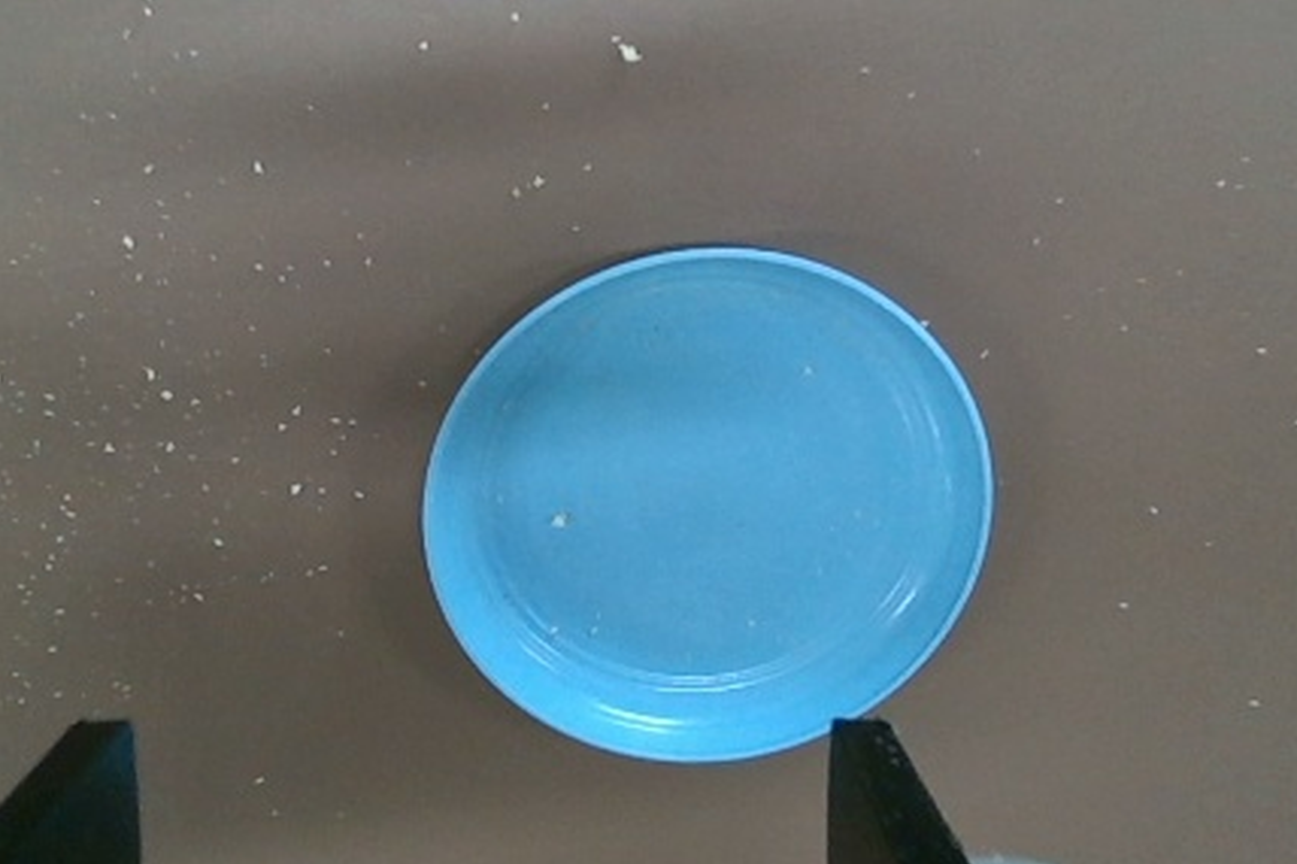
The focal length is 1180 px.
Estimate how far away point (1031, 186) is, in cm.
40.4
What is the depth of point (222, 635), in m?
0.440
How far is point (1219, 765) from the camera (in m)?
0.479
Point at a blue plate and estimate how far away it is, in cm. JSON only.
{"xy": [710, 486], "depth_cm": 42.4}
